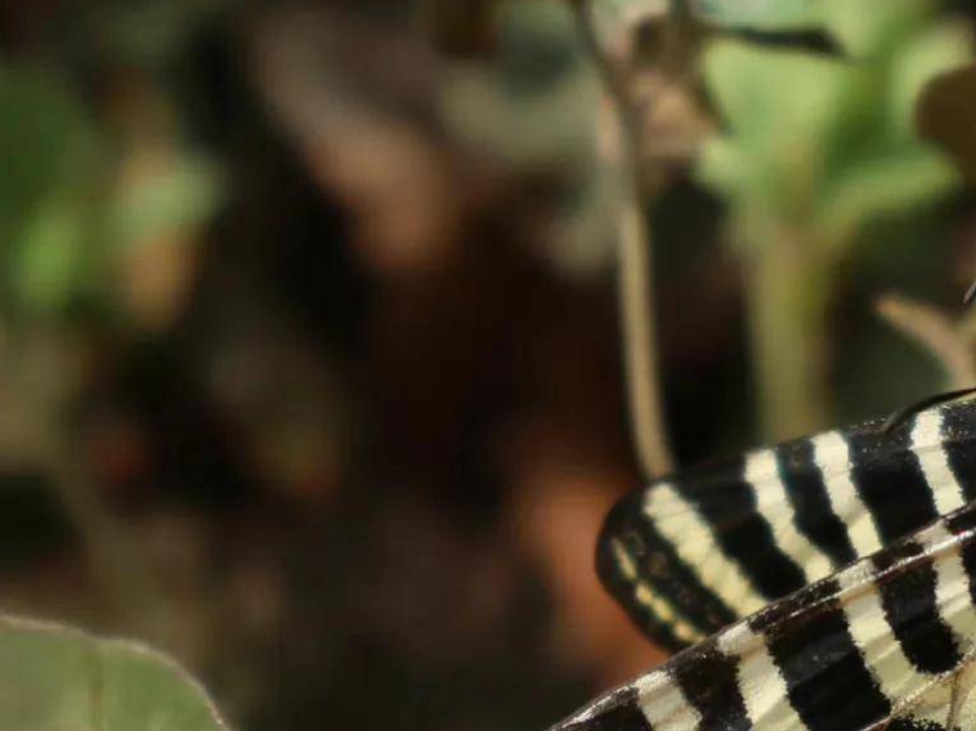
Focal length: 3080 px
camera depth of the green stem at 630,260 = 14.7 centimeters
